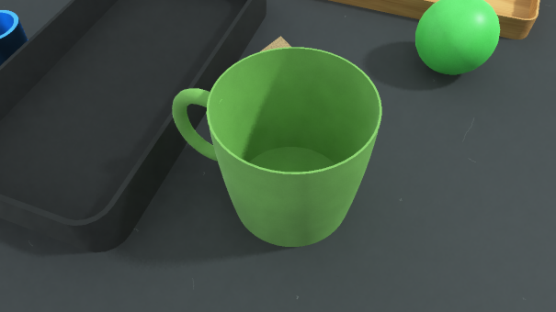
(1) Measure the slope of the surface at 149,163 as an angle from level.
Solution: 90°.
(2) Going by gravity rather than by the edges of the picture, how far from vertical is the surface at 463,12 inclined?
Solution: 68°.
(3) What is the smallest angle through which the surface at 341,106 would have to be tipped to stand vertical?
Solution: 3°.
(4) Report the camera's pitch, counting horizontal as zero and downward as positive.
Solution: 53°.
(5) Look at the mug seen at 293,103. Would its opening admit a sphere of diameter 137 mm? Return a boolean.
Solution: False
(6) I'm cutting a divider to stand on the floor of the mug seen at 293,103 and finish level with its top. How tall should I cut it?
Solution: 93 mm.
